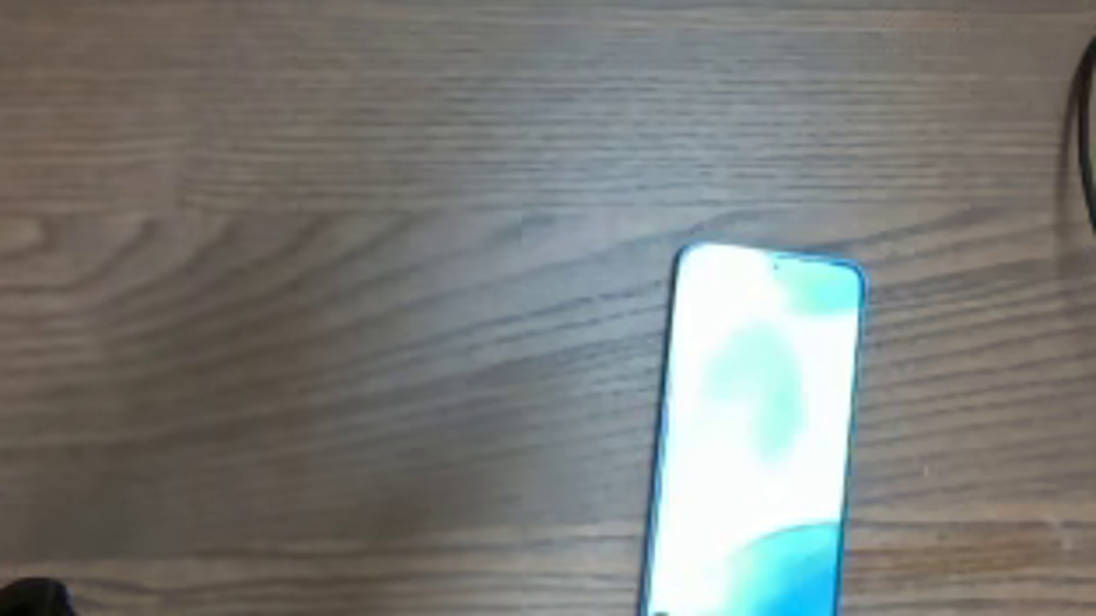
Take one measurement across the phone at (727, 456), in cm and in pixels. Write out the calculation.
Real size ≈ 7.5 cm
Edges: (661, 451), (849, 466)
Size in the image = √((849 − 661)² + (466 − 451)²) = 189 px
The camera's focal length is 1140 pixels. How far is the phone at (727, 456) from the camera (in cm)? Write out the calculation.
Distance = focal length × real size / size in the image = 1140 × 7.5 / 189 = 45.2 cm
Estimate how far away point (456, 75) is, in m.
0.445
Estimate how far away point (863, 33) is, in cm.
47.4
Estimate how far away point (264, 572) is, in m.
0.414
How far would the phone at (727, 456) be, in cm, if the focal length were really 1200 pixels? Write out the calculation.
Distance = focal length × real size / size in the image = 1200 × 7.5 / 189 = 47.6 cm
